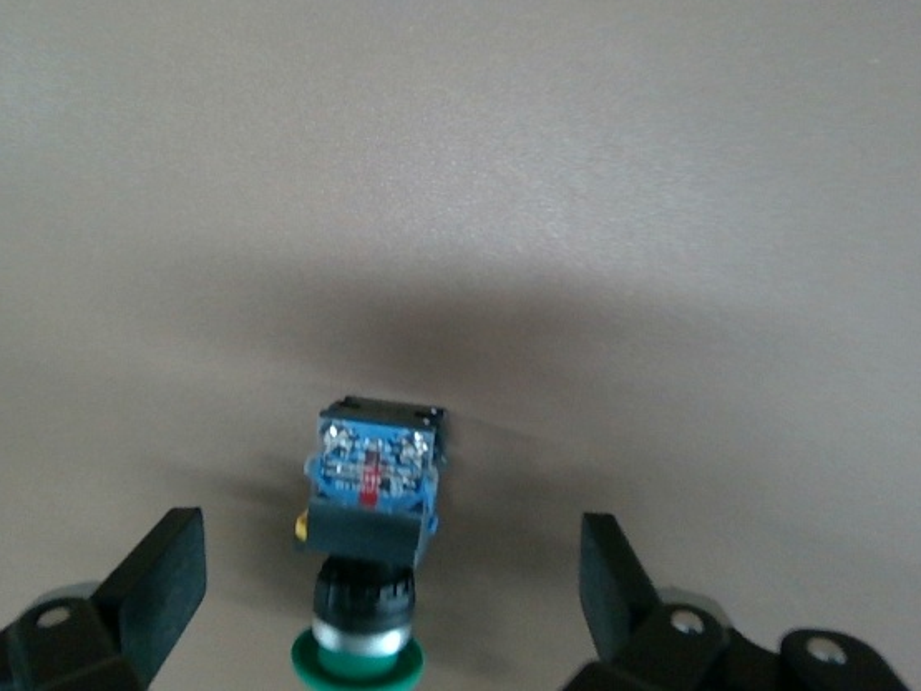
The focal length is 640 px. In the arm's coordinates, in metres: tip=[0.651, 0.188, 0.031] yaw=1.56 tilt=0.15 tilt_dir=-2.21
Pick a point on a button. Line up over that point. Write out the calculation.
Button: pixel (374, 467)
Spot straight below the gripper: (403, 518)
Gap right in the image ≈ -0.008 m
Gap up in the image ≈ 0.013 m
Image right, in the arm's axes = (cos(yaw), sin(yaw)) = (cos(1.56), sin(1.56)) = (0.011, 1.000)
Image up, in the arm's axes = (-sin(yaw), cos(yaw)) = (-1.000, 0.011)
Move = gap right × image right + gap up × image up = -0.008 × (0.011, 1.000) + 0.013 × (-1.000, 0.011) = (-0.013, -0.008) m
Goal = tip + move = (0.651, 0.188) + (-0.013, -0.008) = (0.638, 0.180) m
Length of the move = √((-0.013)² + (-0.008)²) = 0.015 m
Lined up already (within 0.02 m)? 0.015 < 0.02, so yes
